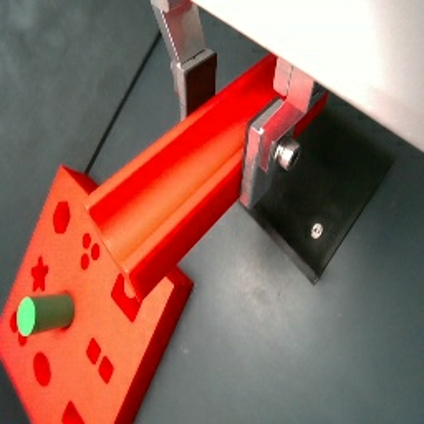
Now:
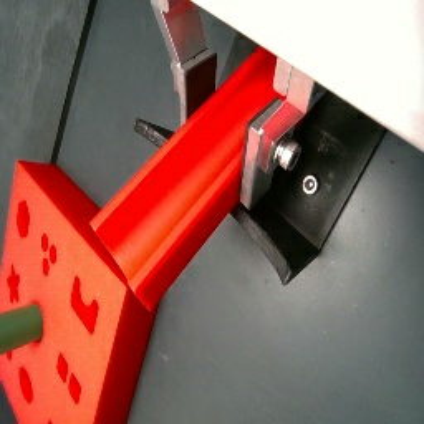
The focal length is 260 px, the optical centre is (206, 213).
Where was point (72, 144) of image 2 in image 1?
[108, 162]
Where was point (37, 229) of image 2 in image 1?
[78, 228]
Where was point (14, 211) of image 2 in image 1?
[51, 209]
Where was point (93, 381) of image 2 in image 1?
[129, 362]
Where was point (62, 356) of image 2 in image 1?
[94, 341]
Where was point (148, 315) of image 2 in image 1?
[176, 313]
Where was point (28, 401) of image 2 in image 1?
[44, 384]
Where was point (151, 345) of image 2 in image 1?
[173, 340]
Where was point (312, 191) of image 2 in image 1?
[318, 234]
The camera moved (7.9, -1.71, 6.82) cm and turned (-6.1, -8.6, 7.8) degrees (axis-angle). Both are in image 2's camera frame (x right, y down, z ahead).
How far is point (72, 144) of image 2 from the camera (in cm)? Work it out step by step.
Same point in image 1: (108, 162)
Lens distortion: small, but non-square pixels can throw off triangulation
Depth by eye ≈ 34.3 cm
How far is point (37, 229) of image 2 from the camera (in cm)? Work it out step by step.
Same point in image 1: (78, 228)
Lens distortion: small
With the camera's turn undone = (78, 228) rotated by (6.1, 8.6, -7.8) degrees = (125, 214)
Parallax in x = 125 − 37 = 88 px
Pixels from centre = 125 − 206 = -81 px
Depth = (focal length × move right − pixels from centre × move ahead) / parallax = (260 × 7.9 − (-81) × 6.82) / 88 = (2054 − (-552.42)) / 88 = 2606.42 / 88 = 29.6 cm
